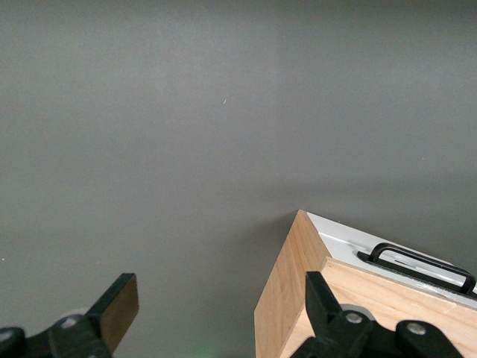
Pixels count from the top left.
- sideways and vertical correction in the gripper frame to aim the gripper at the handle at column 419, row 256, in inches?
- right by 11.0 inches, down by 2.9 inches
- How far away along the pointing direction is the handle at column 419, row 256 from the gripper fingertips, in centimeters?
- around 26.4 centimeters
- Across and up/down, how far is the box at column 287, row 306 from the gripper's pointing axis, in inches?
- right by 3.3 inches, down by 6.3 inches
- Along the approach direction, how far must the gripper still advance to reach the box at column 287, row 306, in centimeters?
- around 28.2 centimeters
